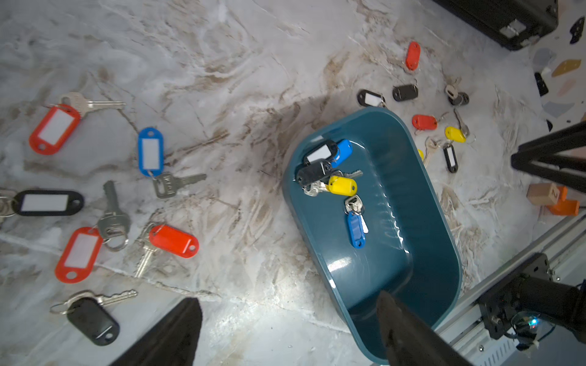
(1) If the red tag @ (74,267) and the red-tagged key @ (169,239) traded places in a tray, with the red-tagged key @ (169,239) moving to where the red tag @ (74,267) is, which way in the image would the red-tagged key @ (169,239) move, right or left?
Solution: Left.
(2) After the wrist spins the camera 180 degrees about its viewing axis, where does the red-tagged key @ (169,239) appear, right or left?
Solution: Right.
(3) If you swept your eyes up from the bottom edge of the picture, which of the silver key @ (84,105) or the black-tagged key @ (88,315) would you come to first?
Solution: The black-tagged key.
